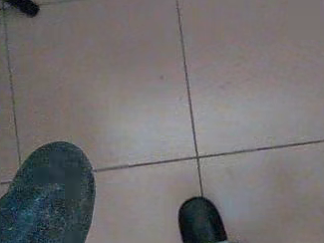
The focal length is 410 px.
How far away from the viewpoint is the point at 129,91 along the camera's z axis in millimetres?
680

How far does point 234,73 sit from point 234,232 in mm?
262

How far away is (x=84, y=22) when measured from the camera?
2.298ft

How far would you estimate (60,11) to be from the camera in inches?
27.78

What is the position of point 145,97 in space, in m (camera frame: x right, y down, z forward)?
(-0.025, -0.037, 0.677)

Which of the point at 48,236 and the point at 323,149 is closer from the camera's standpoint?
the point at 48,236

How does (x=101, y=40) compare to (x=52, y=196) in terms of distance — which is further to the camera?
(x=101, y=40)

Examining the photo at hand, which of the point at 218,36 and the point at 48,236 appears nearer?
the point at 48,236

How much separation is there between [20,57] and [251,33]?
0.387 meters

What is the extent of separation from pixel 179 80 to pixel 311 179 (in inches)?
10.72

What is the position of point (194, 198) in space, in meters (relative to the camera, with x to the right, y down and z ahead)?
(0.053, 0.124, 0.635)

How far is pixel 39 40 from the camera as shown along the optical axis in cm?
70.2

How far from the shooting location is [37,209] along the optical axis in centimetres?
7.0

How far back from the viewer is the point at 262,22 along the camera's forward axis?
2.222ft

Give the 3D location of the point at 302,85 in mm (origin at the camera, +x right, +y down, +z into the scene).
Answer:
(233, -60, 659)

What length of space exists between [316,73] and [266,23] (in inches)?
4.63

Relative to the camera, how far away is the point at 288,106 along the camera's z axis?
65.6 centimetres

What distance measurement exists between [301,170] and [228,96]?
17.1 centimetres

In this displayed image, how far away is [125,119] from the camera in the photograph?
67.5 centimetres

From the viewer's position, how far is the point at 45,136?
0.681 meters

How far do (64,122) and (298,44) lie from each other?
0.409 meters
